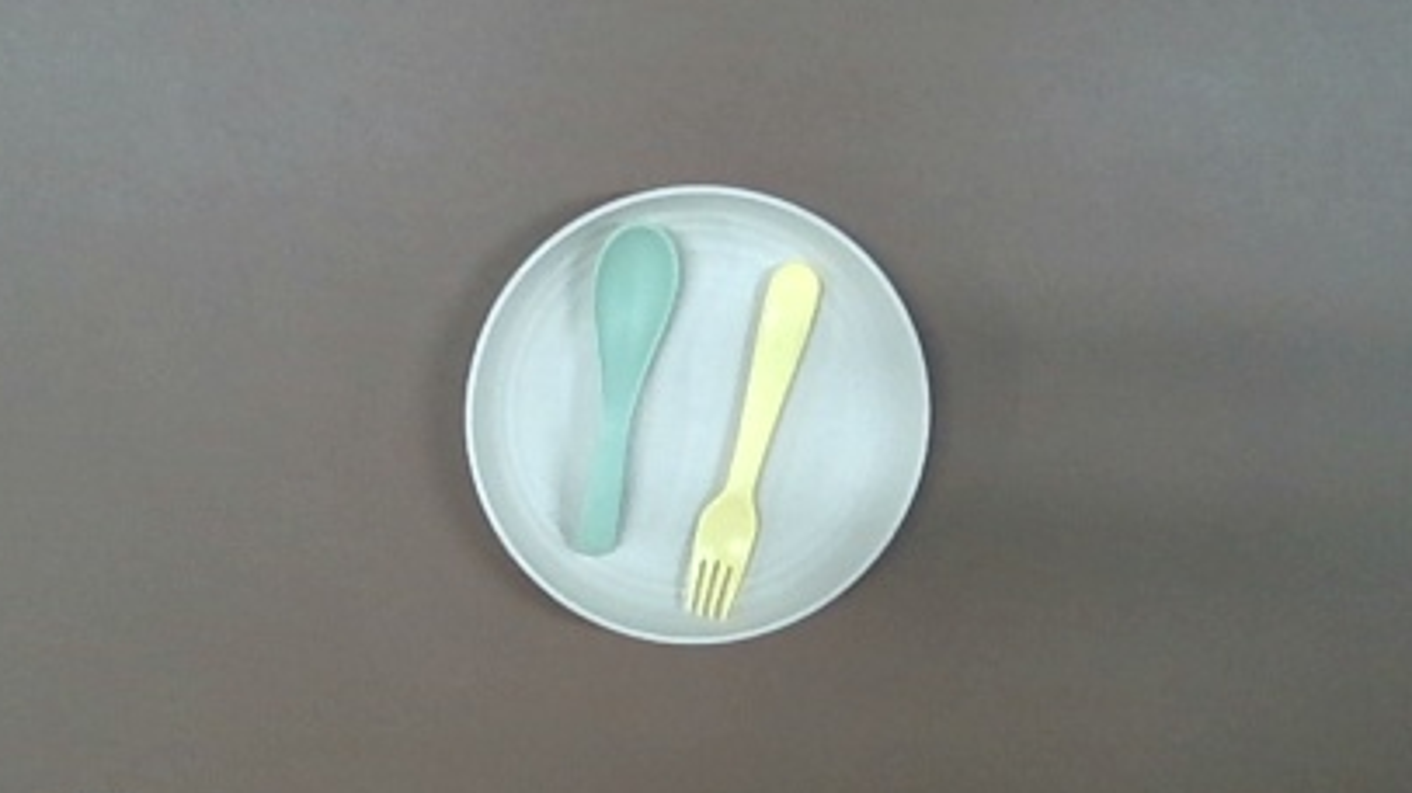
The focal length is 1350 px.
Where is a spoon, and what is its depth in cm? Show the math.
Pixel: (634, 279)
Endpoints: (617, 539), (641, 227)
Span in the image = sqrt((641 - 617)^2 + (539 - 227)^2) = 313 px
Real span ≈ 13.8 cm
Distance from the camera = focal length * real span / span in the image = 1350 * 13.8 / 313 = 59.5 cm
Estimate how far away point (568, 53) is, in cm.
57.8
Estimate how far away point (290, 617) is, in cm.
60.6
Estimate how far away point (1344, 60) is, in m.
0.594
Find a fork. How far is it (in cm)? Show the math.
Pixel: (728, 530)
Endpoints: (705, 617), (797, 264)
Span in the image = sqrt((797 - 705)^2 + (617 - 264)^2) = 365 px
Real span ≈ 16.2 cm
Distance from the camera = focal length * real span / span in the image = 1350 * 16.2 / 365 = 59.9 cm
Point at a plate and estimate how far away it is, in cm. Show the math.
Pixel: (843, 471)
Endpoints: (467, 413), (926, 413)
Span in the image = 926 - 467 = 459 px
Real span ≈ 20.0 cm
Distance from the camera = focal length * real span / span in the image = 1350 * 20.0 / 459 = 58.8 cm
